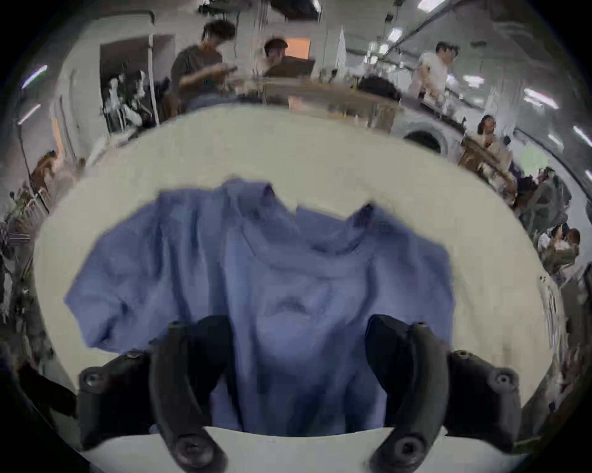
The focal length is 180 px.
How much farther from the camera is the point at 309,148 than the point at 442,225?
A. 29.8cm
B. 15.0cm
C. 7.5cm
Answer: C.
Can you tell me whether the point at 342,203 or the point at 362,103 is closer to the camera?
A. the point at 342,203
B. the point at 362,103
Answer: A.
From this vantage point, how far off is the point at 401,181?
A. 13.2cm
B. 26.4cm
Answer: B.
What's the depth to the point at 266,179?
A. 46.6cm
B. 30.9cm
C. 20.5cm
D. 70.2cm
Answer: C.
distance camera the point at 438,321
A. 5.7cm
B. 2.8cm
C. 11.7cm
Answer: C.
What's the spatial distance between the point at 342,203 and the point at 442,225?
A. 4.9cm
B. 9.2cm
C. 17.2cm
Answer: C.
